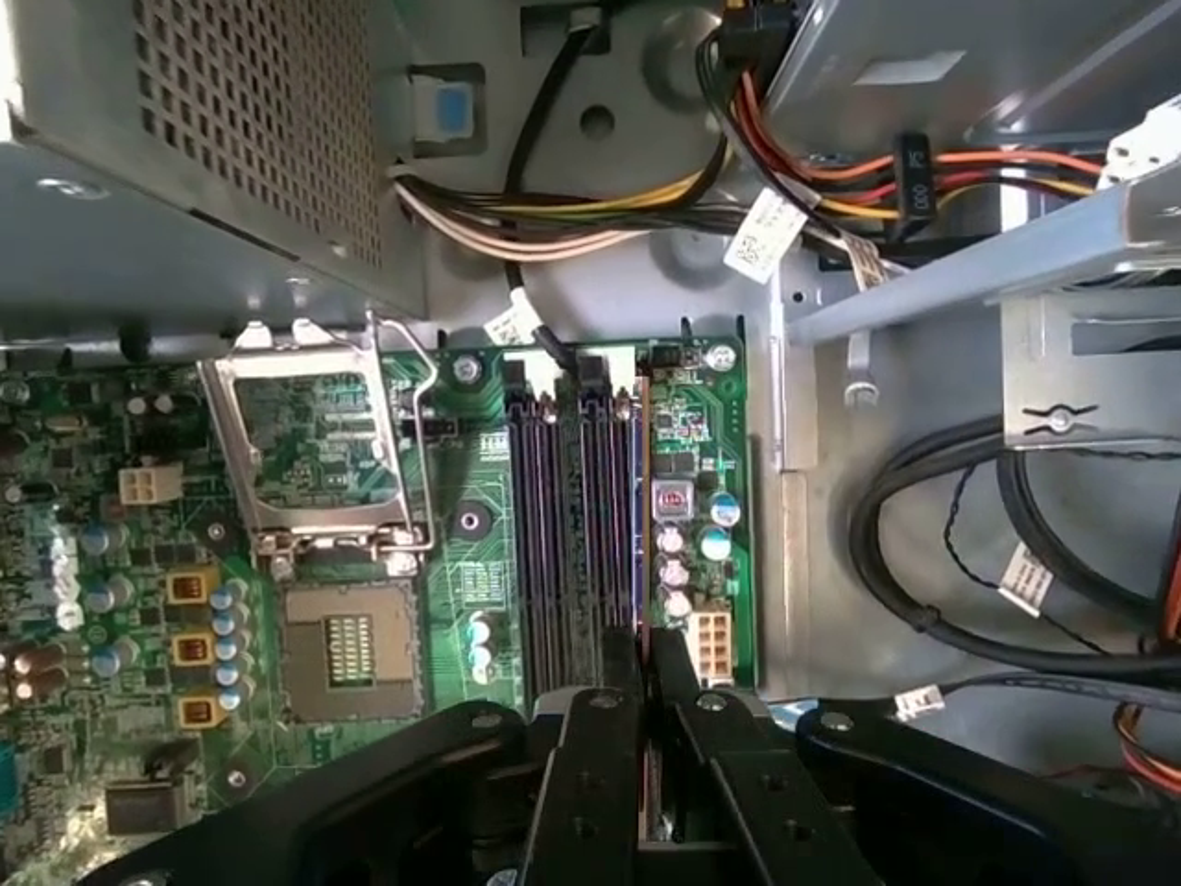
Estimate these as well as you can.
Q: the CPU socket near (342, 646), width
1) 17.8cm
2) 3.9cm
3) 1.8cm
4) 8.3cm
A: 2
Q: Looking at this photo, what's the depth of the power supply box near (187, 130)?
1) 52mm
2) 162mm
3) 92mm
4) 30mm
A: 3
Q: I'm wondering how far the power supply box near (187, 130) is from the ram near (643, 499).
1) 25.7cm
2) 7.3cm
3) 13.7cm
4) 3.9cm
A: 3
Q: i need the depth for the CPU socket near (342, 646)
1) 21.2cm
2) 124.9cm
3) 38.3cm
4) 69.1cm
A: 1
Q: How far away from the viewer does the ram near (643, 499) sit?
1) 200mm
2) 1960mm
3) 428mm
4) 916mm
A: 1
